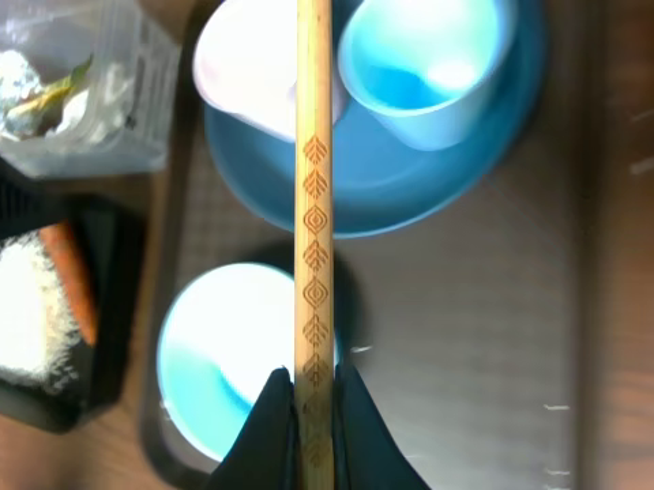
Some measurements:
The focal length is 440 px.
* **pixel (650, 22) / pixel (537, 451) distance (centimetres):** 25.3
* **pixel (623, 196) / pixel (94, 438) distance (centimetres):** 41.9
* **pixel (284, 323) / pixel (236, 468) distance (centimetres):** 25.0
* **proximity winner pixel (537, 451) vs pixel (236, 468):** pixel (236, 468)
